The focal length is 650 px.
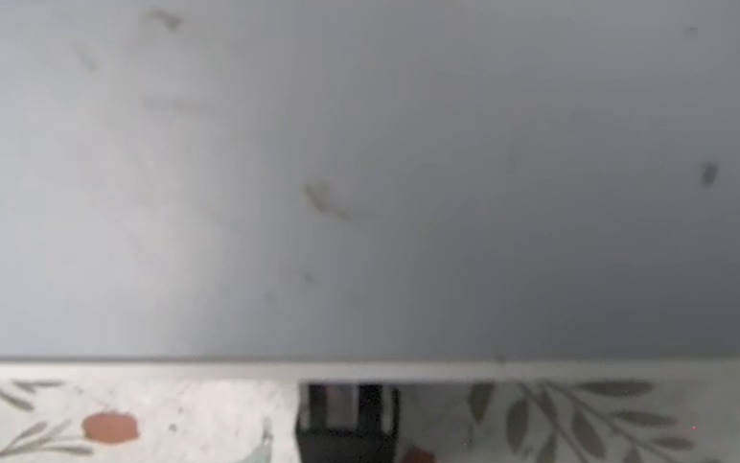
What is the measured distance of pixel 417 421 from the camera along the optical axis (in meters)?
0.10

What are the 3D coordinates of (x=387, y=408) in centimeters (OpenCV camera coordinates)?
(0.2, 2.0, 8.3)

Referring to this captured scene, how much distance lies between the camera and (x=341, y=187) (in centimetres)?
6.4

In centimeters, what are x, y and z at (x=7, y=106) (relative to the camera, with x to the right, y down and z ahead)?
(-3.6, -1.2, 6.2)

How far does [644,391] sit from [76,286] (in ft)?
0.26

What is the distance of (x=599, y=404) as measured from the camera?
9.8 centimetres

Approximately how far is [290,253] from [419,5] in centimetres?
2.7

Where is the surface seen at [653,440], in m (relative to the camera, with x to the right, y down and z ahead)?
(0.042, 0.029, 0.100)

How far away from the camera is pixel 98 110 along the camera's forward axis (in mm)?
62

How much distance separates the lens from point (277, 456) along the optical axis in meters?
0.11

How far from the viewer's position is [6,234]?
0.07 metres

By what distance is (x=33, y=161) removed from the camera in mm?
64

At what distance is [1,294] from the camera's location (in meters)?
0.07

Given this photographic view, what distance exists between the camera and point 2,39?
0.06 m
